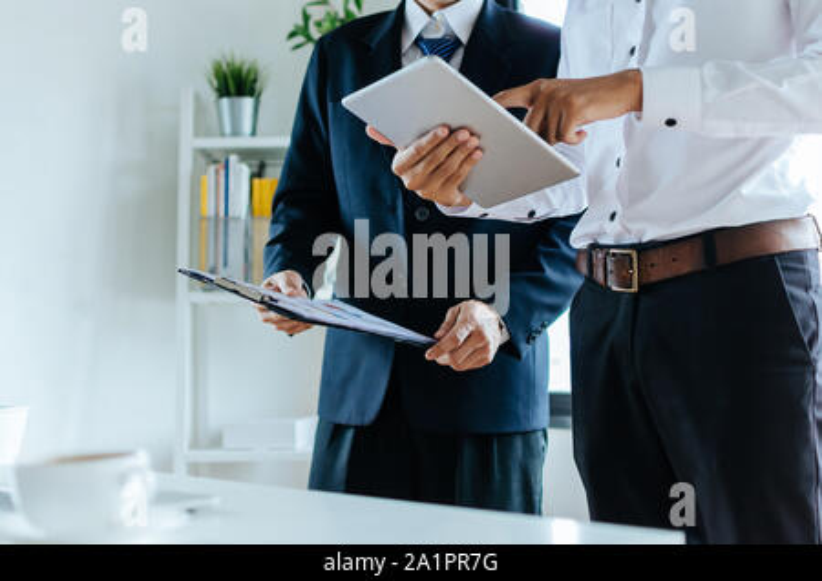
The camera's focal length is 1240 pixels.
Query: The white tablet seen at (472, 112) — real length? Tell me briefly.
Result: Estimated 0.23 meters.
Query: how long is the thing, the document with chart seen at (313, 309)
Answer in a sentence.
Result: It measures roughly 0.30 meters.
Query: size check: the book on shelf seen at (232, 220) or the white cup seen at (86, 494), which wins? Answer in a sentence.
Result: It'd be the book on shelf.
Query: Width of the shirt cuff seen at (671, 97) greater than 0.052 meters?
Result: yes
